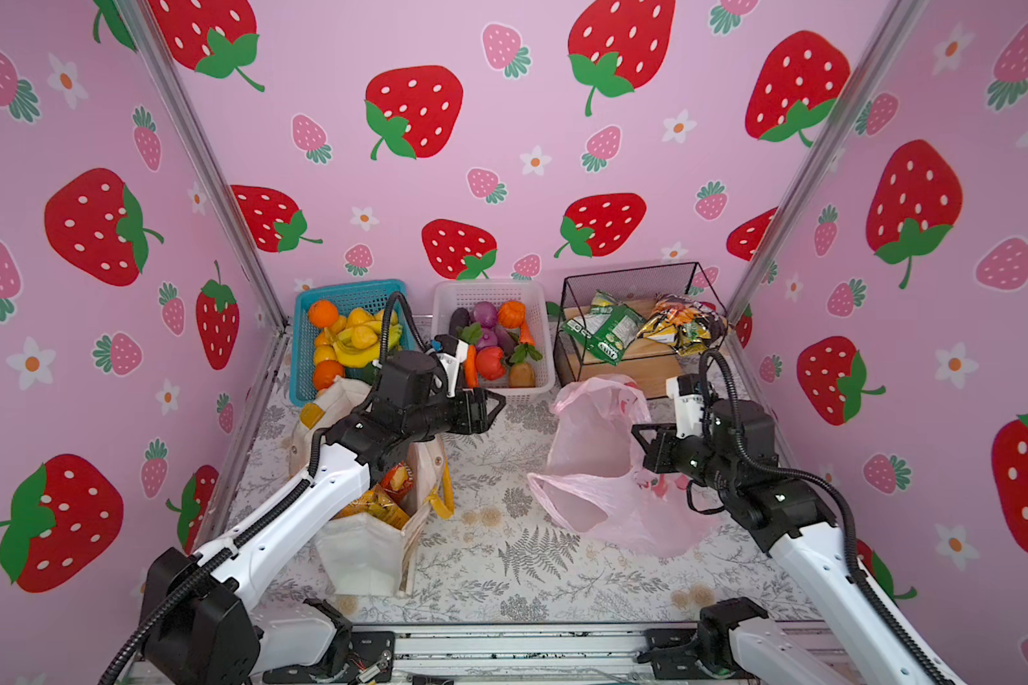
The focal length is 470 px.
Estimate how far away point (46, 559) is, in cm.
60.2
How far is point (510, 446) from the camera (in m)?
1.008
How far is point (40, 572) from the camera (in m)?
0.597
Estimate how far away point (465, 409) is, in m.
0.679
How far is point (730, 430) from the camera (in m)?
0.558
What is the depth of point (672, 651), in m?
0.745
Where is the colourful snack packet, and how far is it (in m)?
(688, 325), 0.924 m
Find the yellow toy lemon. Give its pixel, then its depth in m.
(363, 338), 1.095 m
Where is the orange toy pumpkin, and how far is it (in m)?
(512, 314), 1.167 m
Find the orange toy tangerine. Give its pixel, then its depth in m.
(324, 314), 1.148 m
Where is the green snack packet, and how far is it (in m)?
(608, 330), 0.936 m
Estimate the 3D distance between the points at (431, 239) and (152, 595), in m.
0.865
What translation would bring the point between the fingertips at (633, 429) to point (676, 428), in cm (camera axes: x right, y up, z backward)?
2.9, 1.5, 9.9
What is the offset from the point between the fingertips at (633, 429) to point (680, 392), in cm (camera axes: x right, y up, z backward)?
4.0, 6.6, 8.7
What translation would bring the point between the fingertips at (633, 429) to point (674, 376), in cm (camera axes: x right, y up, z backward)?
3.6, 8.9, 7.5
